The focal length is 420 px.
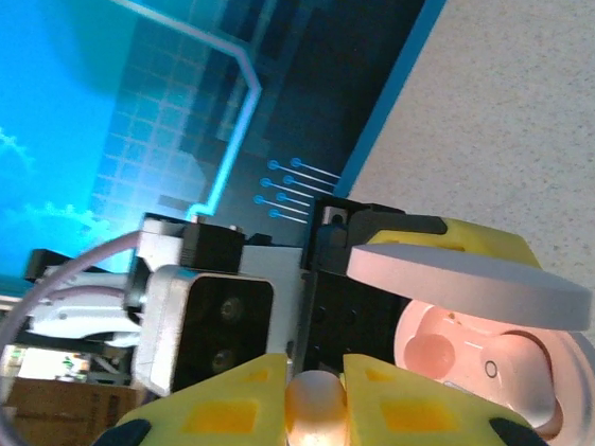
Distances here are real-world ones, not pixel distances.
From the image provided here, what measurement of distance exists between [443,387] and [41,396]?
2226mm

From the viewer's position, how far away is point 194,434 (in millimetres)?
61

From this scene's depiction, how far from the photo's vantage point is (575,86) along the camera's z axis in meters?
0.400

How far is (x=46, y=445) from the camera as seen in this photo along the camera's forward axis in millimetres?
1659

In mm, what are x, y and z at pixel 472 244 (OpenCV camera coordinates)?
(53, 6, 124)

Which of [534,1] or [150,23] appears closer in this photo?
[534,1]

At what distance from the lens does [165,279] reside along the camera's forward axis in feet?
0.448

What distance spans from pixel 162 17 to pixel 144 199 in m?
0.296

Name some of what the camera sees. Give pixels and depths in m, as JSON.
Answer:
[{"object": "open case", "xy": [437, 351], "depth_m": 0.121}]

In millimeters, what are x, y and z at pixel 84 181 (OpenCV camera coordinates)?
(-350, -68, 690)

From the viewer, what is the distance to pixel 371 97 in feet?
2.465

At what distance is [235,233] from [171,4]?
57.5cm

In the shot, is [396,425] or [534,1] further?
[534,1]

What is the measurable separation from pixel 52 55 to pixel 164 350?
0.624 meters

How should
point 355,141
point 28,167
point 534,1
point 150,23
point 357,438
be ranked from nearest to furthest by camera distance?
1. point 357,438
2. point 534,1
3. point 150,23
4. point 28,167
5. point 355,141

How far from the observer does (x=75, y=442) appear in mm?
1725

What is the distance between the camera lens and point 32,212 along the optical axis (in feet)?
2.263

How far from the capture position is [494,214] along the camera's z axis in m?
0.451
